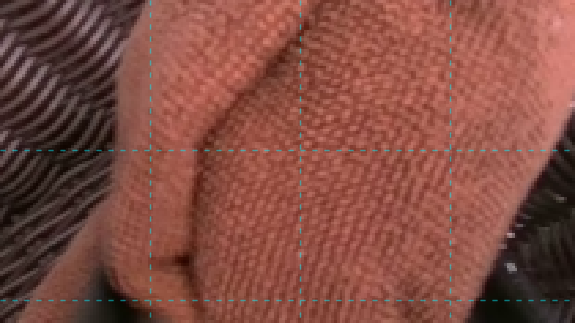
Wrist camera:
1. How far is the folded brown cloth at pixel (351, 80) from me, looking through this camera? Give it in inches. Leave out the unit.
2.3
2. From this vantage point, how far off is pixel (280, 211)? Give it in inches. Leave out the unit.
2.3
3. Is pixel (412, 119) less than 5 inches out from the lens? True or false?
True
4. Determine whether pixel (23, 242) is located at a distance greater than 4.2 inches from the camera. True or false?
True
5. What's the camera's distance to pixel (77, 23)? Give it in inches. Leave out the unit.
7.5
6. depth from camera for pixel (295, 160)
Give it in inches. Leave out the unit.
2.3
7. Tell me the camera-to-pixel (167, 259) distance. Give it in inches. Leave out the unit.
2.4
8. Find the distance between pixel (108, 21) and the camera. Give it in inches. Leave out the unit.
7.8
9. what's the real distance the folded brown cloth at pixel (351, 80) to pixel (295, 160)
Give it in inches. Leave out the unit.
0.3
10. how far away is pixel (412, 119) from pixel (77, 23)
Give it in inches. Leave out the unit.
6.0
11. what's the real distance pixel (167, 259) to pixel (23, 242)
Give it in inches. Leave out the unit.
7.1
